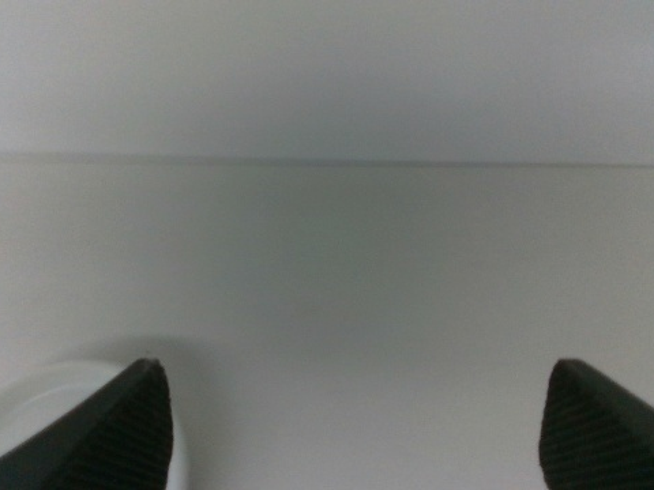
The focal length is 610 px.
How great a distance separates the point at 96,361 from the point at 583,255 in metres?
0.372

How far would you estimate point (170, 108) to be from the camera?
510 millimetres

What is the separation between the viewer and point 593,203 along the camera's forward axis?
0.474 meters

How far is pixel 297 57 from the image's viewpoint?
0.450 metres

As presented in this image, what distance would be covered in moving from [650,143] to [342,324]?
274 mm

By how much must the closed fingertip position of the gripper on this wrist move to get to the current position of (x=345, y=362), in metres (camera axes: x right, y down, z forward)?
(0.008, 0.051, 0.317)

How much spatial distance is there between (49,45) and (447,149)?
0.322 m

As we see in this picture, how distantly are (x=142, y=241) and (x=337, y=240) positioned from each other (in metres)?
0.169

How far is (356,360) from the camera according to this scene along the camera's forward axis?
17.17 inches

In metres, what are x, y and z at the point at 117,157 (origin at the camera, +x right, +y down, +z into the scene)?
(-0.197, -0.083, 0.576)

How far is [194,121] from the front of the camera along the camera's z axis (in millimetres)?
522

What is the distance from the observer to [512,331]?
0.426 meters

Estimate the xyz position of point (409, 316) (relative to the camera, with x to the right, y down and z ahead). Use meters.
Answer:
(0.060, 0.052, 0.446)

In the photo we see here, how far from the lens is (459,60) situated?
0.435 metres

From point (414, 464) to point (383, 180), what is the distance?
0.756 feet

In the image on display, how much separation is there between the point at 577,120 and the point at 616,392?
410mm

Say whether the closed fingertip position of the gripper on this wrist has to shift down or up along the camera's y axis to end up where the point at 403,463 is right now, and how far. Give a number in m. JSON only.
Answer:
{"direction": "down", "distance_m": 0.106}

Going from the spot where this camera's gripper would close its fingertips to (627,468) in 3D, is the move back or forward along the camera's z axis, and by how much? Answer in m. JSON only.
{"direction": "back", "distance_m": 0.029}

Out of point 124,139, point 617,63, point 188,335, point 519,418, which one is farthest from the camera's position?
point 124,139

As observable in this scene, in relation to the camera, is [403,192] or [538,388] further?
[403,192]

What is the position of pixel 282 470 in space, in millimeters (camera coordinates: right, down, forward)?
(-29, 148, 404)

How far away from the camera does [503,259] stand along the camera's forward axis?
1.508 feet

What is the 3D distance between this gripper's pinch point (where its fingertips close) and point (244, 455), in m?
0.320

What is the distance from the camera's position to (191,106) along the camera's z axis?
506 millimetres

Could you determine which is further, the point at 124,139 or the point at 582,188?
the point at 124,139

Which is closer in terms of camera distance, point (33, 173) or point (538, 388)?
point (538, 388)

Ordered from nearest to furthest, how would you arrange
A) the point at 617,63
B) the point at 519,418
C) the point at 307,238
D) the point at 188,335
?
1. the point at 519,418
2. the point at 617,63
3. the point at 188,335
4. the point at 307,238
